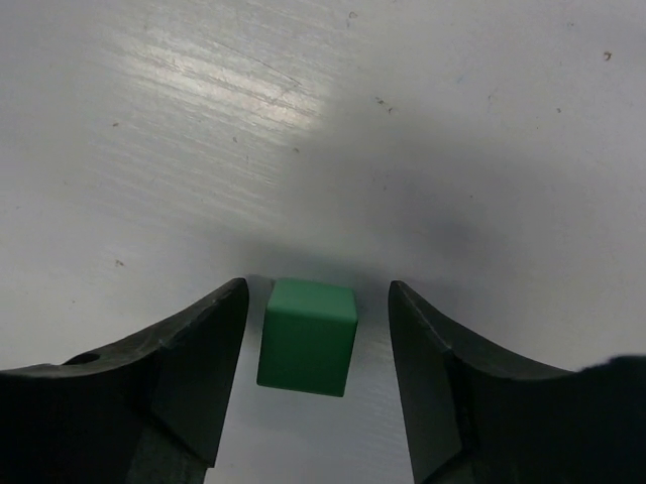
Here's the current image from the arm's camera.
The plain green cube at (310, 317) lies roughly 0.024 metres from the fingertips.
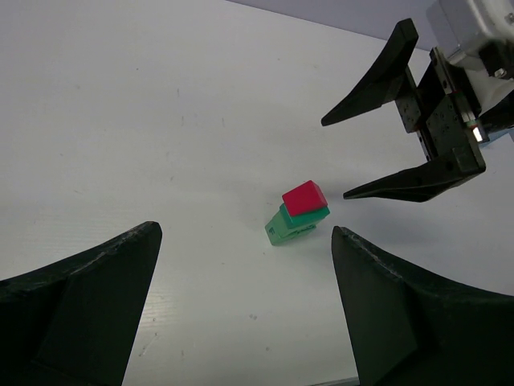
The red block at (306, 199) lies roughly 0.234 metres from the fingertips.
